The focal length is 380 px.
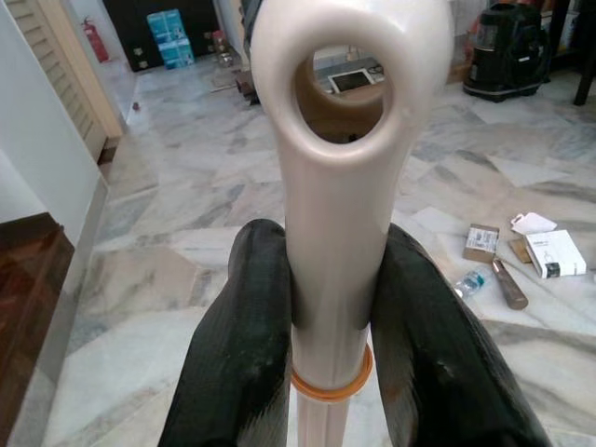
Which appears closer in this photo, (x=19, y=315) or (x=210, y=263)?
(x=19, y=315)

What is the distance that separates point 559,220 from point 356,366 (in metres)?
1.339

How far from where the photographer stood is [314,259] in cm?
7.4

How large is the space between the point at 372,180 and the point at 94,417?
3.706 feet

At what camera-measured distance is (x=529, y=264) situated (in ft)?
3.484

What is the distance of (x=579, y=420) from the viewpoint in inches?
30.34

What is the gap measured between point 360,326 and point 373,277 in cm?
1.6

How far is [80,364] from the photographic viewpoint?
1.070 m

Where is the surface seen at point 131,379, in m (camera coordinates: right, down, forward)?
(-0.443, 0.415, 1.003)

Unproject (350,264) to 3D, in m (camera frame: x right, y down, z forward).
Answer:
(0.010, 0.008, 0.074)

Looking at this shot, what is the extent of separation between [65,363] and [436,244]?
114.2 cm

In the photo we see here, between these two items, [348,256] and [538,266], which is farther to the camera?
[538,266]

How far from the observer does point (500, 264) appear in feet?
3.453

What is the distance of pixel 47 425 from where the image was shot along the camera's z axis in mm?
949

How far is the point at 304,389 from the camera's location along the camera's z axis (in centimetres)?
10.4

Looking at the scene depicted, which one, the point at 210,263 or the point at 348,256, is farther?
the point at 210,263

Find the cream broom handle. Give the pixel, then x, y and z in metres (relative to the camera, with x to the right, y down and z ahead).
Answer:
(334,168), at (0.005, -0.008, 0.060)

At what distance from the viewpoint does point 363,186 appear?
0.063m
